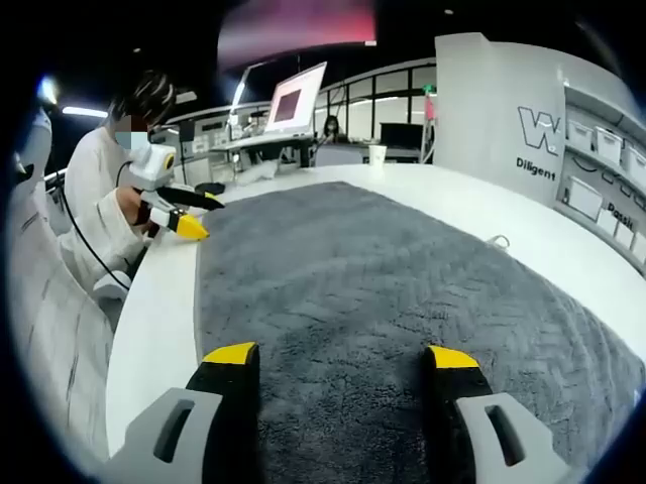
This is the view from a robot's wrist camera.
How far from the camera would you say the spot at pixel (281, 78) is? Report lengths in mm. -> 3910 mm.
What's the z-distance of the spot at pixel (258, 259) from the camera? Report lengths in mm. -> 211 mm.
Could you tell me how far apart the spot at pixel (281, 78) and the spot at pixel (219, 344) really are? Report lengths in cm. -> 593.0 cm.
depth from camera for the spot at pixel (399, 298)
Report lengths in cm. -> 16.2 cm.
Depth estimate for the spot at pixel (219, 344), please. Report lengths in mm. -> 121 mm.
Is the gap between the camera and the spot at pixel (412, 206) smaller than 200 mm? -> No.
